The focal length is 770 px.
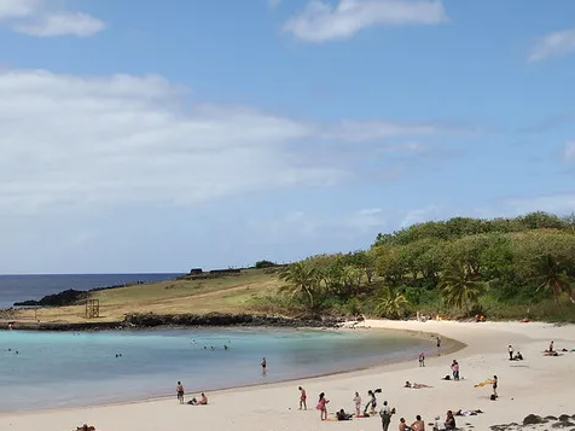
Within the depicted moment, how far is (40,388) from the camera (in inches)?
1884

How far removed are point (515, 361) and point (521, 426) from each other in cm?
2418

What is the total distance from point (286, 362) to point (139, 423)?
29256 mm

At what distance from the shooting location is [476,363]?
52136 millimetres

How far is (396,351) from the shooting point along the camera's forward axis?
217ft

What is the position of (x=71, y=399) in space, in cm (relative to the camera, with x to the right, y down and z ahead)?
(-1214, 1035, 4317)

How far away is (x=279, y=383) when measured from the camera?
4856 centimetres

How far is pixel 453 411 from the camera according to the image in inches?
1358

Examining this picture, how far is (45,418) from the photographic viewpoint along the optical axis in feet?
115

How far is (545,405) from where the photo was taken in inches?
1367

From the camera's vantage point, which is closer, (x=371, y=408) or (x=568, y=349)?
(x=371, y=408)

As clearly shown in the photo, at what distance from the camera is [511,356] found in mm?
53474

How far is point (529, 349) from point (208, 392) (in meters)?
27.6

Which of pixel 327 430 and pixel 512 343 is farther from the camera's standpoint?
pixel 512 343

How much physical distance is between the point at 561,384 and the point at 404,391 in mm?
8252

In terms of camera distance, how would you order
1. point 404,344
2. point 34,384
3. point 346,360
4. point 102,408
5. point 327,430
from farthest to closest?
1. point 404,344
2. point 346,360
3. point 34,384
4. point 102,408
5. point 327,430

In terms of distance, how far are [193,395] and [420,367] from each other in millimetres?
16686

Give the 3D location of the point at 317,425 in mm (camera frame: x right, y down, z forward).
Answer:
(1247, 8894, 32607)

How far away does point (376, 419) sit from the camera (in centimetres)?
3360

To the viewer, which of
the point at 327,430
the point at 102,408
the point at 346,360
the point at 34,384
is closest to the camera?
the point at 327,430

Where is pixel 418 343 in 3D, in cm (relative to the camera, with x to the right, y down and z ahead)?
(1234, 1209, 7298)

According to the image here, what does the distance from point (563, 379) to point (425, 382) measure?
7.43 m

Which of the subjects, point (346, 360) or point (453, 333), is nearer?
point (346, 360)
